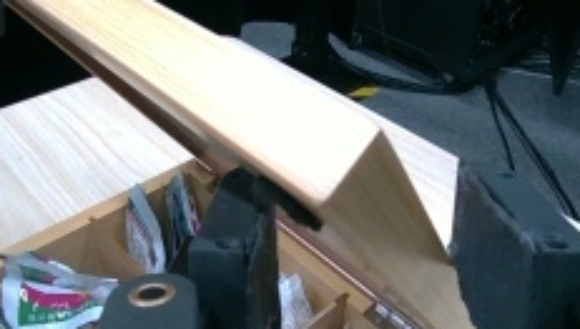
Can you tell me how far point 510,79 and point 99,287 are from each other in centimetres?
187.7

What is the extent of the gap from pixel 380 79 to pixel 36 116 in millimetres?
1389

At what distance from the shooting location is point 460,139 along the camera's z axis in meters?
1.607

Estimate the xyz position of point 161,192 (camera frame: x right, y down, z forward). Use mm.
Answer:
(-80, 17, 347)

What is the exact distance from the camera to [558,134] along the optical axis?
1.647m

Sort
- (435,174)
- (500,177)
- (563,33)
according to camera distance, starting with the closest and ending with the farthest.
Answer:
(500,177), (435,174), (563,33)

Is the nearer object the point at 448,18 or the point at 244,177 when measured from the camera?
the point at 244,177

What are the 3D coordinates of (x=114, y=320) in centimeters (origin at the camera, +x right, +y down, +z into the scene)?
(-2.1, 1.8, 6.5)

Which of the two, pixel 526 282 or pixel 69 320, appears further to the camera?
pixel 69 320

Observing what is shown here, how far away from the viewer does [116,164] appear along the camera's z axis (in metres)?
0.486

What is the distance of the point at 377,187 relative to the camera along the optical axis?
7.5cm

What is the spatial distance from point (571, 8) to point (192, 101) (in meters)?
1.858

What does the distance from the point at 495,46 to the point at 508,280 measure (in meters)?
1.909

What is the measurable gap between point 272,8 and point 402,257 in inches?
68.75

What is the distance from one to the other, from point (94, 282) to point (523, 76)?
1.928 metres

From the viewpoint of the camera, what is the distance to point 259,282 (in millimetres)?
78

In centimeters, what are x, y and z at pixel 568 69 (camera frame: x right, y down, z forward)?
(80.8, -27.6, 153.4)

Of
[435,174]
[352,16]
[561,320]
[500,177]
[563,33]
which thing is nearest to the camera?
[561,320]

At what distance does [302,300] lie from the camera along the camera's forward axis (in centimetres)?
30.2

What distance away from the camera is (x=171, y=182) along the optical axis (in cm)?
34.7

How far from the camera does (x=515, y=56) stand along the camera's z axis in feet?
6.324

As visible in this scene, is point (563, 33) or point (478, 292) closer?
point (478, 292)

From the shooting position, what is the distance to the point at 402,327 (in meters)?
0.272
